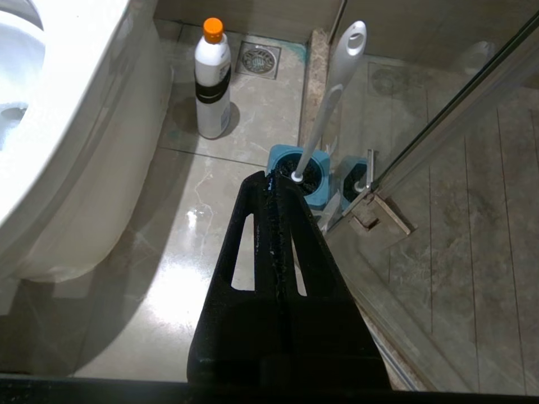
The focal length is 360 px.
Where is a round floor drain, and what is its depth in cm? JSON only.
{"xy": [257, 59], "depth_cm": 85.6}
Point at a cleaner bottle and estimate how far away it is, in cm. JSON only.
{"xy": [212, 55], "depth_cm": 57.4}
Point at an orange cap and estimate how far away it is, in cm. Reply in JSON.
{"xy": [212, 24], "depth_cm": 54.9}
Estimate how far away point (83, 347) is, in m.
0.61
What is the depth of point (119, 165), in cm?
62.5
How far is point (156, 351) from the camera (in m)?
0.62
